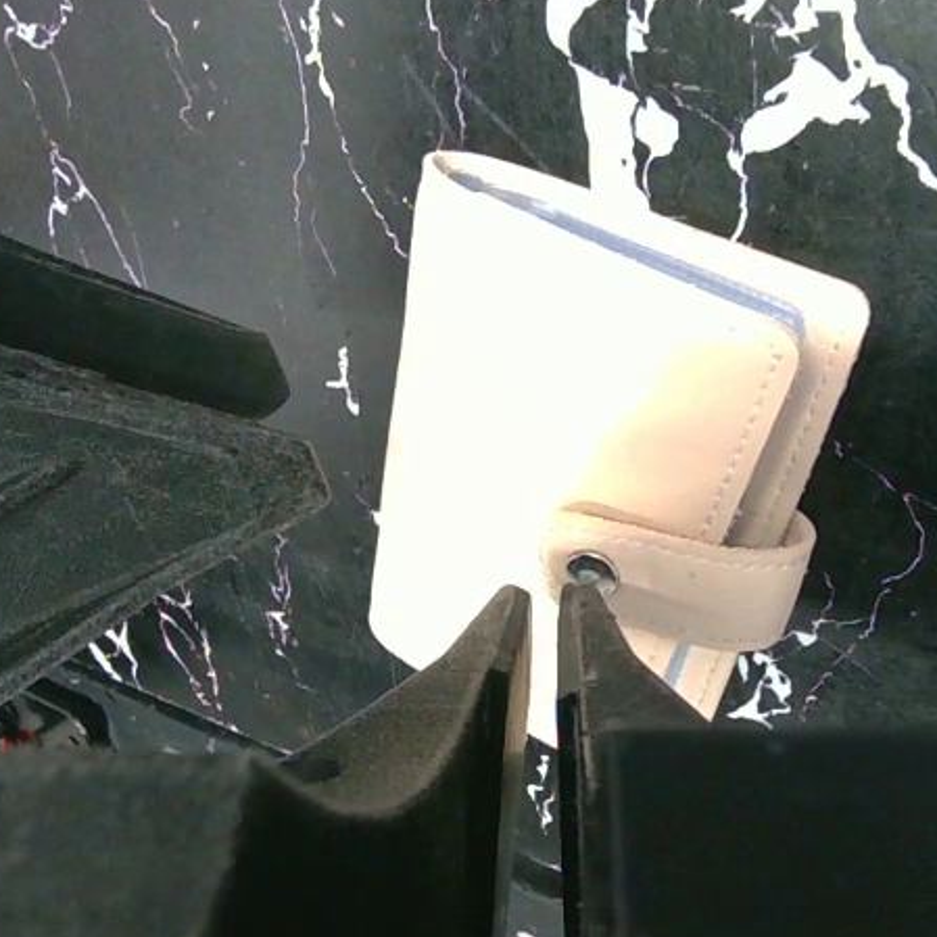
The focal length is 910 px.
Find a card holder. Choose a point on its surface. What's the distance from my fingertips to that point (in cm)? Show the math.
Where the fingertips would meet: at (539, 605), depth ≈ 14.9 cm
Card holder: at (627, 364), depth ≈ 13.2 cm
Ahead = object depth - fingertip depth = 13.2 - 14.9 = -1.7 cm
Right of the fingertips ≈ 1.4 cm
Down from the fingertips ≈ -3.7 cm
Straight-line distance = √(ahead² + right² + down²) = √((-1.7)² + 1.4² + (-3.7)²) = 4.3 cm
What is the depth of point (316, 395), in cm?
20.7
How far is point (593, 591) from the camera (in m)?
0.14
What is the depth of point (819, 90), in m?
0.13
